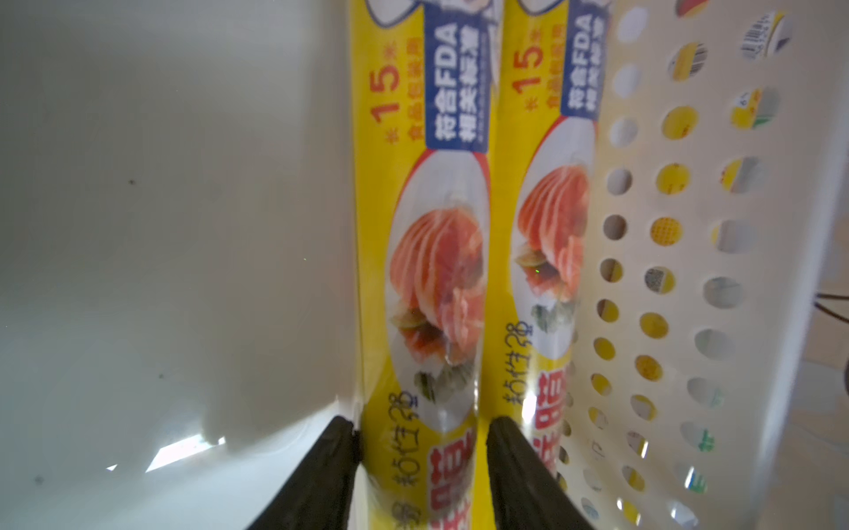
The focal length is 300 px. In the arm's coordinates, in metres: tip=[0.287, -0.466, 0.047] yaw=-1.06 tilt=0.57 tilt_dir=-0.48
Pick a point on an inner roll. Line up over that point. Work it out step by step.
Inner roll: at (431, 257)
Where the gripper would land: (423, 431)
Gap right in the picture ~ -0.009 m, after correcting for the viewing angle (in raw pixels, the point is right of the landing spot)
Gap up in the picture ~ 0.057 m
Picture right, in the arm's axes = (cos(yaw), sin(yaw)) = (cos(-1.06), sin(-1.06)) = (0.489, -0.872)
Picture up, in the arm's axes = (-sin(yaw), cos(yaw)) = (0.872, 0.489)
Move = gap right * picture right + gap up * picture up = -0.009 * (0.489, -0.872) + 0.057 * (0.872, 0.489) = (0.045, 0.036) m
Target = tip + move = (0.287, -0.466) + (0.045, 0.036) = (0.332, -0.430) m
Length of the move = sqrt(0.045**2 + 0.036**2) = 0.058 m
Already lined up (within 0.02 m)? 0.058 >= 0.02, so no
